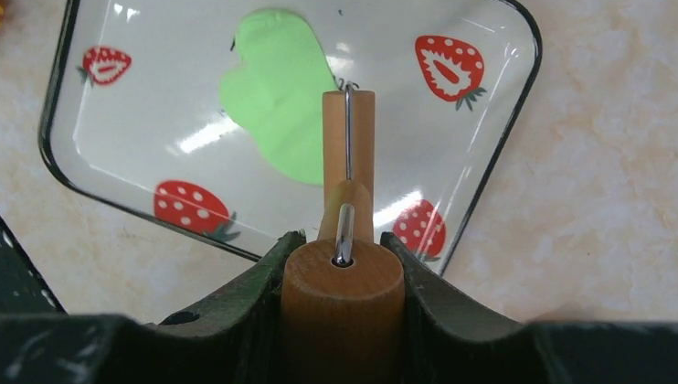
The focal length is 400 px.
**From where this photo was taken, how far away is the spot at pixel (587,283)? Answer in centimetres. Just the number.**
34.7

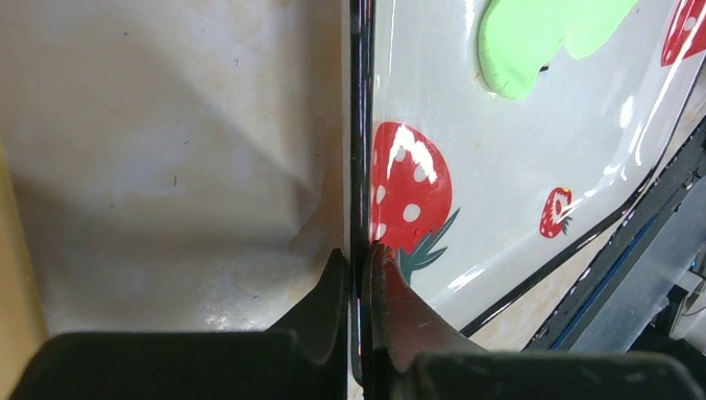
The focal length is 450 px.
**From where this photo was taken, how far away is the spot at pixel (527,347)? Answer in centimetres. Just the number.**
37.6

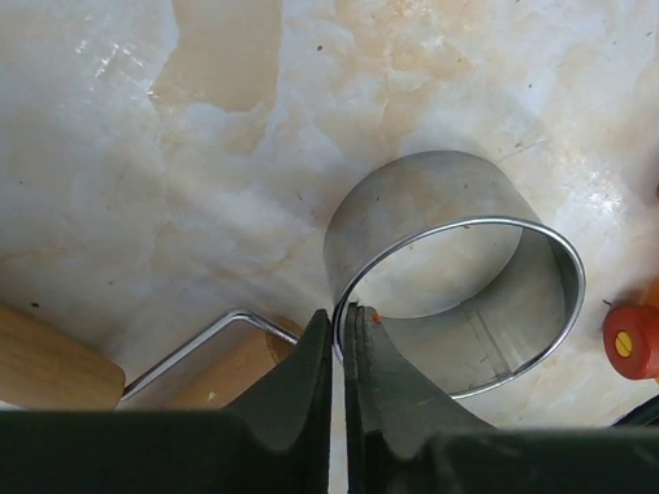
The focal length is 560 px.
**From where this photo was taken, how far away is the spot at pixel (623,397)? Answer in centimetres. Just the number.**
25.0

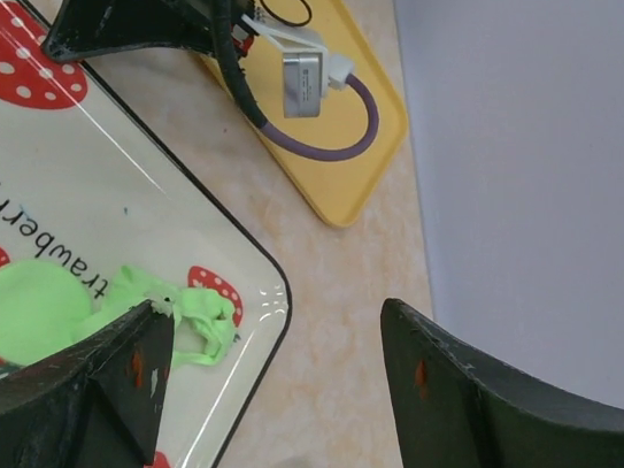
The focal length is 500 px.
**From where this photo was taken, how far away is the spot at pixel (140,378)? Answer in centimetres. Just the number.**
11.6

